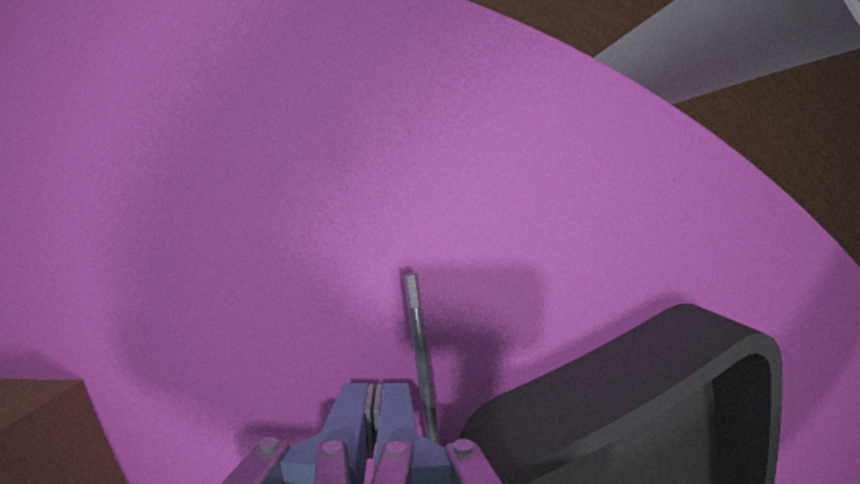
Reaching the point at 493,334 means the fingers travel 4 centimetres to the right, 2 centimetres up and 1 centimetre forward.
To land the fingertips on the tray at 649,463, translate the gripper 11 centimetres to the right, 4 centimetres down and 0 centimetres forward.
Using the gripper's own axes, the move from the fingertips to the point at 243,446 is 5 centimetres to the left, 3 centimetres down and 1 centimetre forward.
